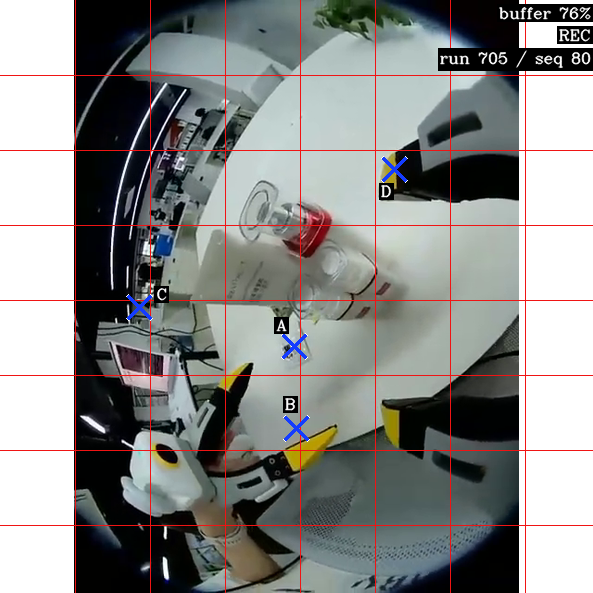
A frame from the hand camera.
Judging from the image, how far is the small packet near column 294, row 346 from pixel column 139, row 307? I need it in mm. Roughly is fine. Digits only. 5483
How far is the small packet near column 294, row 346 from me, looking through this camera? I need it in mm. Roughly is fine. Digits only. 320
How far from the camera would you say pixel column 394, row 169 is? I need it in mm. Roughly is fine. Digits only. 72
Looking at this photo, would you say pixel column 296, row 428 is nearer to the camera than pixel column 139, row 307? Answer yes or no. Yes.
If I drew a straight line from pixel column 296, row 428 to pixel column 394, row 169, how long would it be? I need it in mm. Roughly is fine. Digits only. 379
